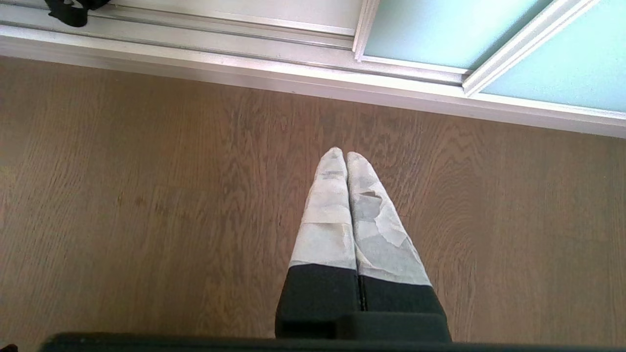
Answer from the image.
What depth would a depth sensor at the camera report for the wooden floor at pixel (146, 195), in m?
0.604m
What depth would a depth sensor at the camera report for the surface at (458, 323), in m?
0.604m
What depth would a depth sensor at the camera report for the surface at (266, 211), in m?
0.608m
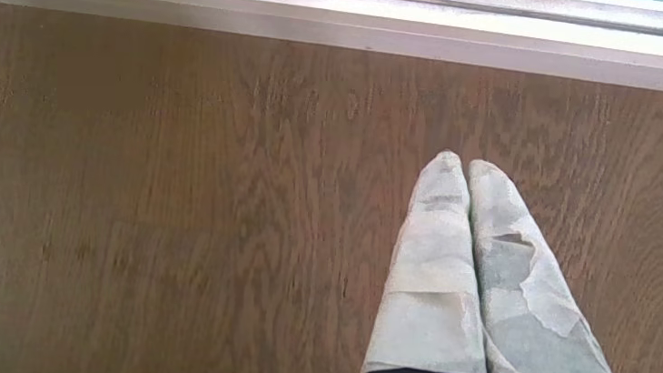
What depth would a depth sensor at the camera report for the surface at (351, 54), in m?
0.642m
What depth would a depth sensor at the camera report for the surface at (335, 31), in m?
0.626m
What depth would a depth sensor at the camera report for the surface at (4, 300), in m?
0.640m
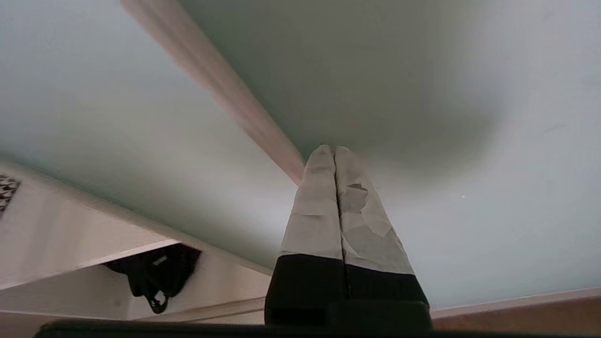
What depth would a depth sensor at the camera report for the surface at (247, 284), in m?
0.833m
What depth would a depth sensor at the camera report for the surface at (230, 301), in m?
0.828m
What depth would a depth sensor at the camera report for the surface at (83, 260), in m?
0.426m
